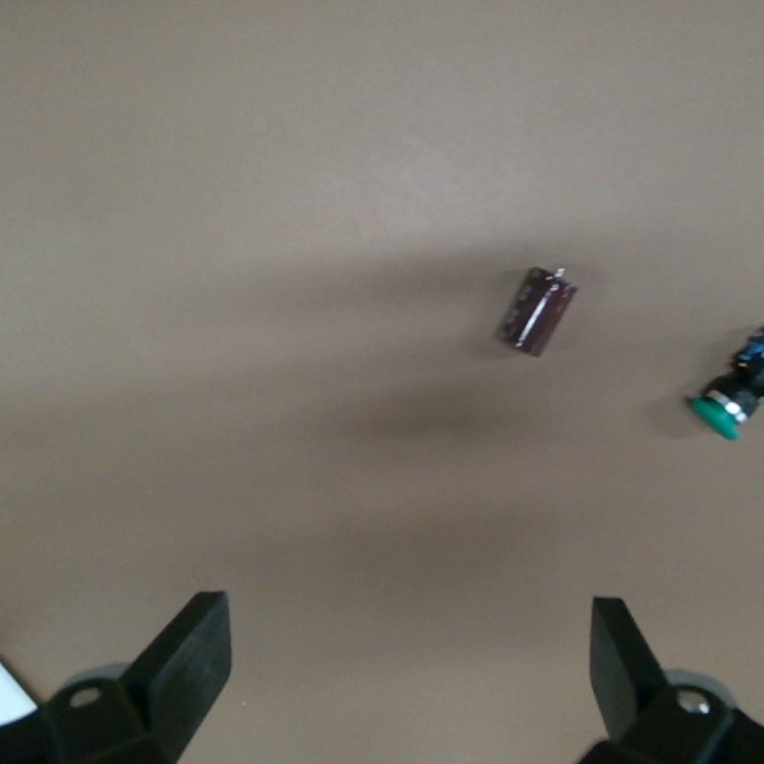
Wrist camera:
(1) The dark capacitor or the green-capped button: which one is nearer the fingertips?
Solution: dark capacitor
